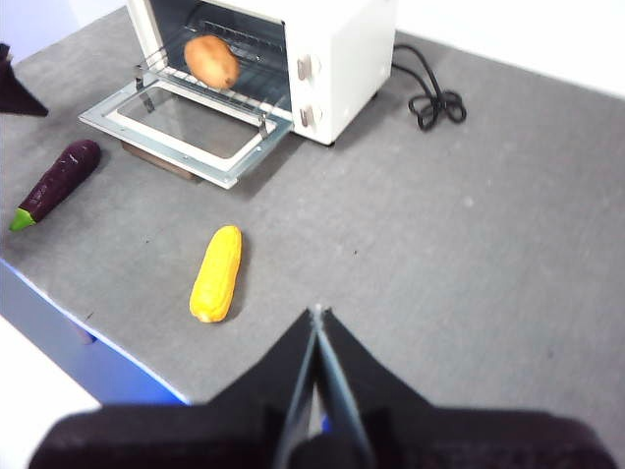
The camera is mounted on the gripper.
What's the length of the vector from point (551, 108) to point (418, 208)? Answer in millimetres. 330
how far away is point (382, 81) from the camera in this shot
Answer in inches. 28.3
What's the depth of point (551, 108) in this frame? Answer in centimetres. 73.7
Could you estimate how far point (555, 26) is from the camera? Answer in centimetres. 73.2
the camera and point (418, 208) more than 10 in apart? Yes.
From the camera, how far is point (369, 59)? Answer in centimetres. 62.9
